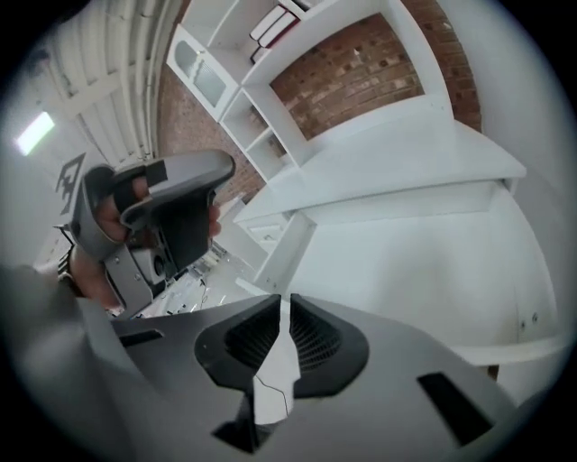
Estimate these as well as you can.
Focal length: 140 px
Input: How far into the scene is pixel x=285, y=133, counting from the camera?
Output: About 61.7 centimetres.
Input: Checking: how far is pixel x=268, y=191 from my camera right now?
Output: About 71.0 centimetres.
Input: Is pixel x=375, y=175 or is pixel x=314, y=222 the farther one from the camera?
Output: Pixel x=314, y=222.
Input: Compare pixel x=326, y=192 with pixel x=403, y=186: which one is closer to the camera?
Output: Pixel x=403, y=186.
Input: Tell me the distance from the viewpoint to pixel x=361, y=240.
Output: About 33.2 centimetres.
